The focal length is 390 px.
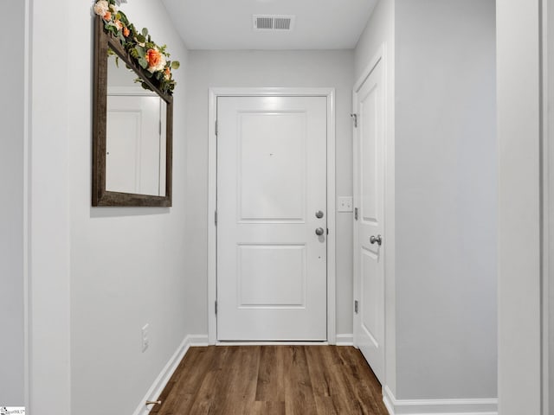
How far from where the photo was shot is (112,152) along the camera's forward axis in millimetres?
1596

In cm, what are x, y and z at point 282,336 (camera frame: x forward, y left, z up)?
(305, -4, -101)

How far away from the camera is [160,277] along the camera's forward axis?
7.64 ft

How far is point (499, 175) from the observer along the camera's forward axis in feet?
3.40

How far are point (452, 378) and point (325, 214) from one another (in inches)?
56.0

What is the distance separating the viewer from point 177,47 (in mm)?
2719

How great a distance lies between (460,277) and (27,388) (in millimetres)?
1889

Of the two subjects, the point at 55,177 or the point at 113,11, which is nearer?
the point at 55,177

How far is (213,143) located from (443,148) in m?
1.70

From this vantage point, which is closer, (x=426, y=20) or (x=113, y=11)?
(x=113, y=11)

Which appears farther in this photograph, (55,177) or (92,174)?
(92,174)

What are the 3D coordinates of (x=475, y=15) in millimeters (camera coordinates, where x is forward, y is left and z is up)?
(2012, -1025, 993)

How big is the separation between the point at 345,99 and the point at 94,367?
96.7 inches

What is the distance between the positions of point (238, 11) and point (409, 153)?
1414 millimetres

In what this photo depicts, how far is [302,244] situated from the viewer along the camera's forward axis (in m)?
3.05

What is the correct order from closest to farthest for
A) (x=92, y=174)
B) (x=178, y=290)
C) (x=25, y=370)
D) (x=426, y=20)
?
(x=25, y=370) < (x=92, y=174) < (x=426, y=20) < (x=178, y=290)

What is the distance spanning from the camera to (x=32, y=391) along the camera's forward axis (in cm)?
114

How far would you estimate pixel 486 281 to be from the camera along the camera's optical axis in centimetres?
201

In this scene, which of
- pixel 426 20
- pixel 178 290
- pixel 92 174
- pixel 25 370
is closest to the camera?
pixel 25 370

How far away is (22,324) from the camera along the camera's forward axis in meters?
1.19

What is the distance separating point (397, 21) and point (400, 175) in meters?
0.79

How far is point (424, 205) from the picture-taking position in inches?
78.9

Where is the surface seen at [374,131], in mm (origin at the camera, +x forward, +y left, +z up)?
(2457, -613, 477)
